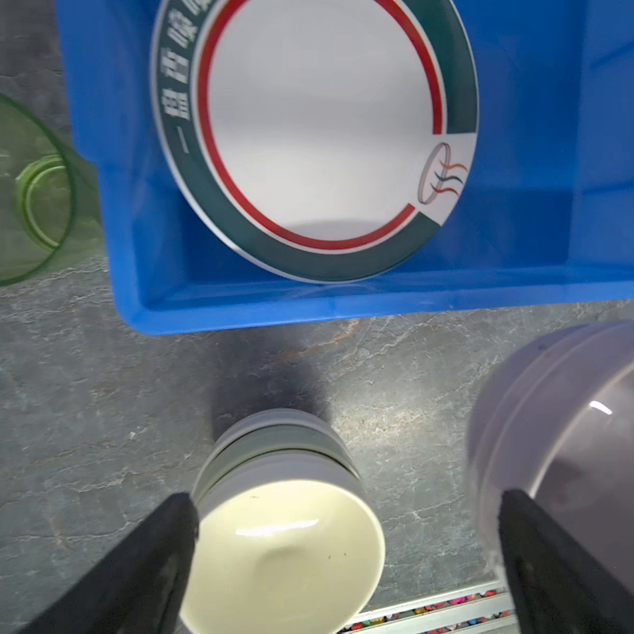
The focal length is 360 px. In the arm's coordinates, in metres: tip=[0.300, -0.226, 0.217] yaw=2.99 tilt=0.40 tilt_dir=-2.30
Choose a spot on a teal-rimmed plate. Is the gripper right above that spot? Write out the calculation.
Teal-rimmed plate: pixel (320, 110)
Where the gripper would land: (278, 344)
Gap right in the picture ≈ 0.028 m
Gap up in the picture ≈ 0.154 m
Picture right, in the arm's axes = (cos(yaw), sin(yaw)) = (cos(2.99), sin(2.99)) = (-0.989, 0.151)
Picture up, in the arm's axes = (-sin(yaw), cos(yaw)) = (-0.151, -0.989)
Move = gap right × picture right + gap up × picture up = 0.028 × (-0.989, 0.151) + 0.154 × (-0.151, -0.989) = (-0.051, -0.148) m
New position = tip + move = (0.300, -0.226) + (-0.051, -0.148) = (0.249, -0.374) m
Distance to move = √((-0.051)² + (-0.148)²) = 0.157 m
Lined up (within 0.02 m)? 0.157 ≥ 0.02, so no
